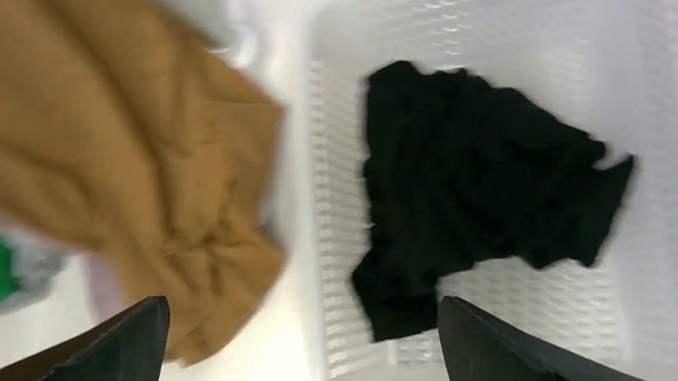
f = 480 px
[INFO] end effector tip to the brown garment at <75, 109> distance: 37.0 cm.
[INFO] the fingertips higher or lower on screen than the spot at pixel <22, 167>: Lower.
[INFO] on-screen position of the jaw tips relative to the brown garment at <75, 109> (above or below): Below.
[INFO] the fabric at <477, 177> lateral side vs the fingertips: Right.
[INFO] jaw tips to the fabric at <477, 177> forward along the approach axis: 15.0 cm.
